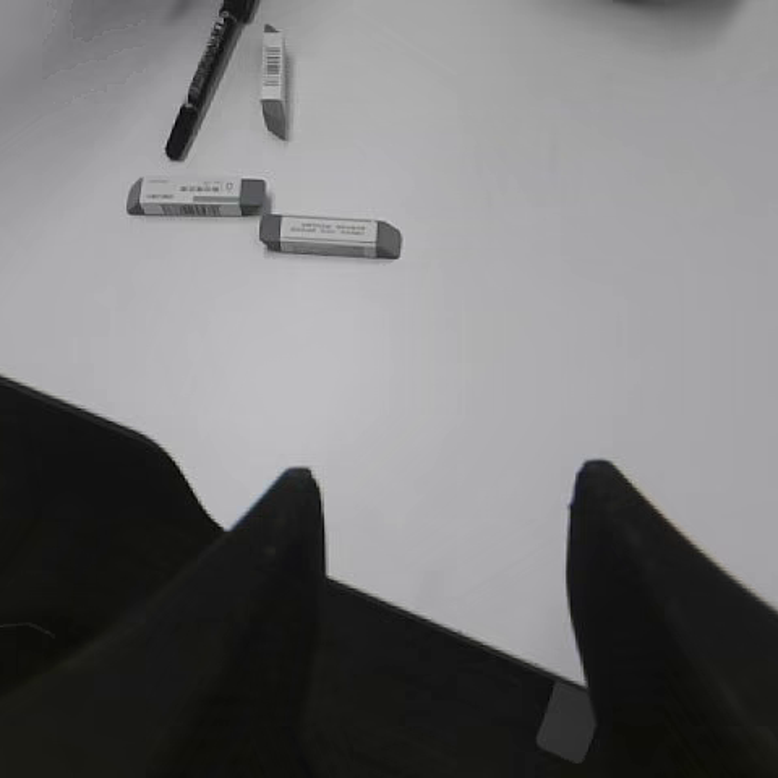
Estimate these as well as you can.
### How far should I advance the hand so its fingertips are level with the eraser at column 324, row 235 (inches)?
about 10.1in

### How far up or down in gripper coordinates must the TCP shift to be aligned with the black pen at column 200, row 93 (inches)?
1.1in up

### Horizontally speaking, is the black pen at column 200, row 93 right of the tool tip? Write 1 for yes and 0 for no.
0

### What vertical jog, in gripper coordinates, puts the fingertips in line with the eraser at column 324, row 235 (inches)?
1.0in down

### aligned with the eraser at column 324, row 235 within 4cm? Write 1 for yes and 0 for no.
0

